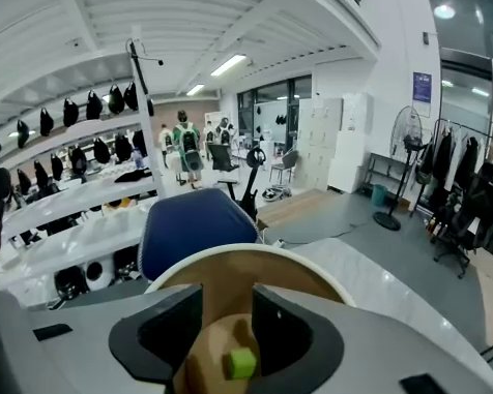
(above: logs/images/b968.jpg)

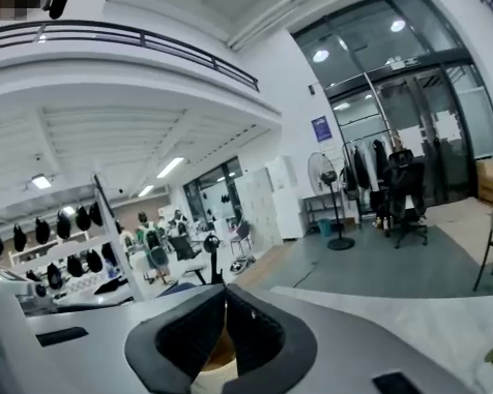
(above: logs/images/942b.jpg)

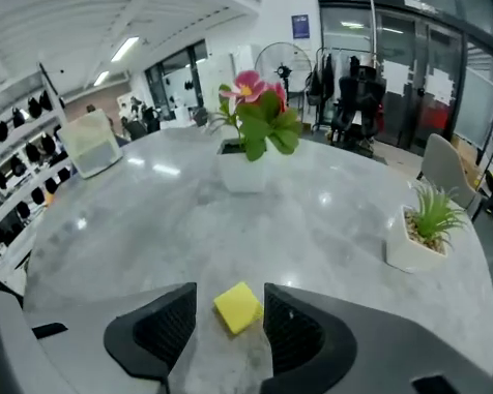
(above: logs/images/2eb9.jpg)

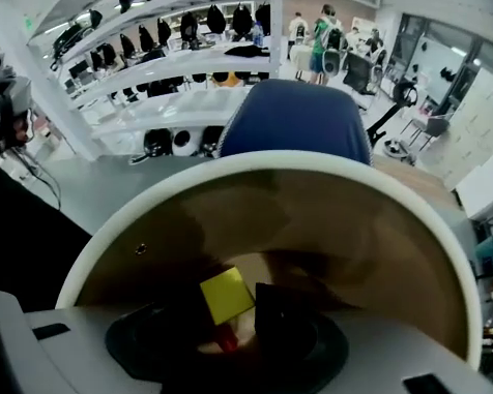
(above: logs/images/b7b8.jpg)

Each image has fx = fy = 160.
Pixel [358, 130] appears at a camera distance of 0.38 meters.
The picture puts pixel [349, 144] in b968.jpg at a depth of 2.40 meters.
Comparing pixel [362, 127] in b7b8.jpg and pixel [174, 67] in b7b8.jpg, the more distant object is pixel [174, 67] in b7b8.jpg.
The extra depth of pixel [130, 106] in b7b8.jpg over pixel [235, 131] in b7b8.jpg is 0.98 meters.
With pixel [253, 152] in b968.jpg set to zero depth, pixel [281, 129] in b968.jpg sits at 3.12 meters.
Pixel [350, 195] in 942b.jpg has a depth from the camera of 2.60 meters.
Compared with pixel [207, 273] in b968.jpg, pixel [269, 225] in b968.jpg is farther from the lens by 1.81 meters.
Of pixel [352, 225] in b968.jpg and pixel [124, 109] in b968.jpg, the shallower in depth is pixel [124, 109] in b968.jpg.
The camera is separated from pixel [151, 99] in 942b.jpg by 1.34 meters.
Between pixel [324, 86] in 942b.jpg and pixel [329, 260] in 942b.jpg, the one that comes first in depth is pixel [329, 260] in 942b.jpg.
